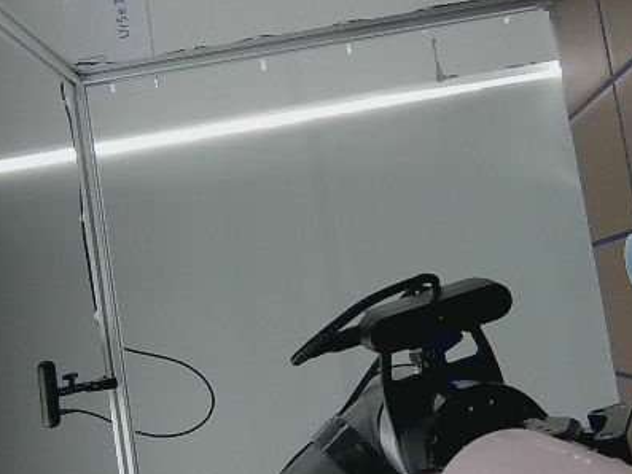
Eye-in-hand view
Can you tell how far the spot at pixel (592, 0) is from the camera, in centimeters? Around 118.1 cm
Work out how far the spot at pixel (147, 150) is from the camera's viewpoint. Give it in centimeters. Around 240.5 cm
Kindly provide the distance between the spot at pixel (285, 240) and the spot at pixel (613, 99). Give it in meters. Around 1.326 m
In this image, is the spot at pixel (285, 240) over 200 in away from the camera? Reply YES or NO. NO
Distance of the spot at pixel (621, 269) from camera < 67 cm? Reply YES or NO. NO
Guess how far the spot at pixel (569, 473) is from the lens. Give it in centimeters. Around 26.0 cm
